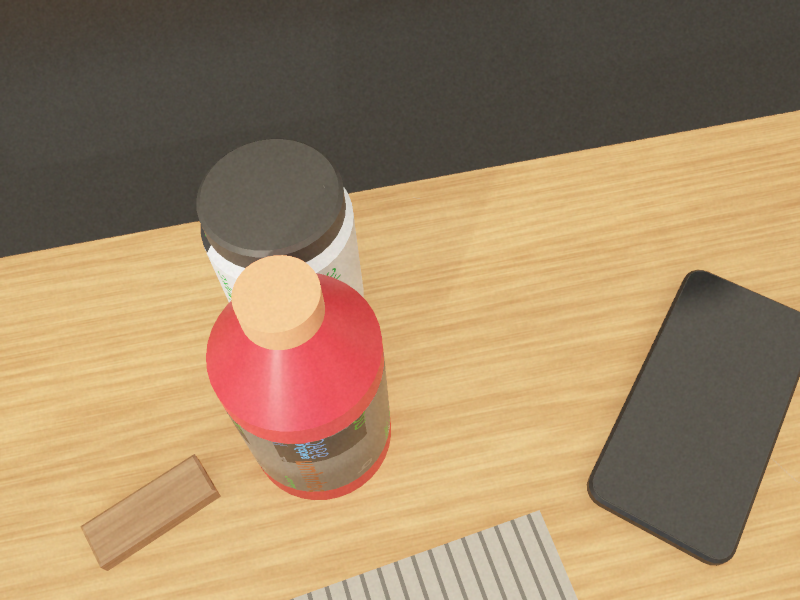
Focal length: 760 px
The block located at (149, 512) and the bottle located at (302, 377) differ in depth, and the closer of them is the bottle.
Measured from the camera, the farther of the phone located at (702, 418) and the point at (298, 275) is the phone located at (702, 418).
Of the jar located at (277, 211) and the point at (715, 311), the one farther from the camera is the point at (715, 311).
The distance of the point at (128, 539) from the phone located at (702, 418) is about 271 mm.
The vector from the jar located at (277, 211) to the bottle located at (302, 377) has a length of 87 mm.
Of the point at (687, 494) and the point at (597, 194), the one in front from the camera's view is the point at (687, 494).
The distance between the lens and the point at (310, 162) is 336 mm.
